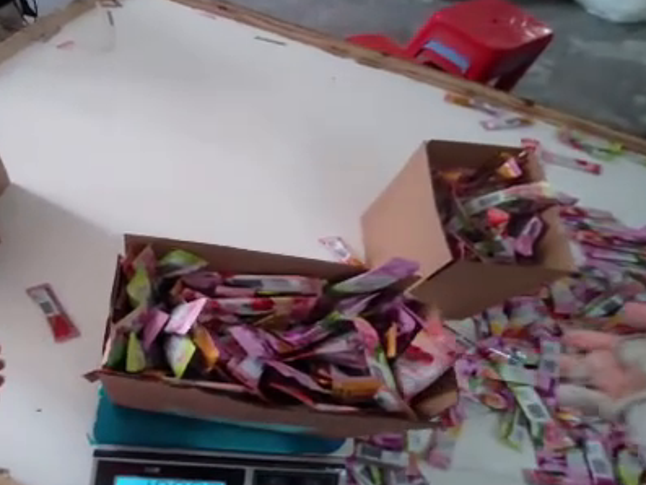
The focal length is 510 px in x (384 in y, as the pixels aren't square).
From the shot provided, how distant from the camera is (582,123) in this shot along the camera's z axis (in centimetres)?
122.3

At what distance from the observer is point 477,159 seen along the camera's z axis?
0.768 meters

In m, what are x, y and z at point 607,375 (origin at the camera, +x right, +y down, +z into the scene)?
(0.144, 0.096, 0.314)

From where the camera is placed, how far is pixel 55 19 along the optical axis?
0.982 meters

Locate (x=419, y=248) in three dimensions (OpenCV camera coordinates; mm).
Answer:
(103, 13, 649)

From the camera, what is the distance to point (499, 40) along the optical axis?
160.3 centimetres

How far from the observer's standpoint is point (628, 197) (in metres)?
1.137

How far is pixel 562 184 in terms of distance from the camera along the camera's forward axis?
3.642 feet

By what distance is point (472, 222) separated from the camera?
0.724m

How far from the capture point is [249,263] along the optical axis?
0.396 m

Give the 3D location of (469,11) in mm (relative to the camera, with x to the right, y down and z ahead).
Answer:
(381, -862, 1665)

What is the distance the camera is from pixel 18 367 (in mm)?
571
